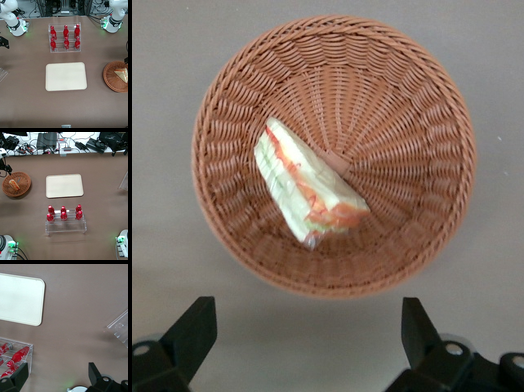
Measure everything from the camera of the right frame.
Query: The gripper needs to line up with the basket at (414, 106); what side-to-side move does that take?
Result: 0.099 metres to the right
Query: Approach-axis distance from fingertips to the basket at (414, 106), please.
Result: 0.200 metres
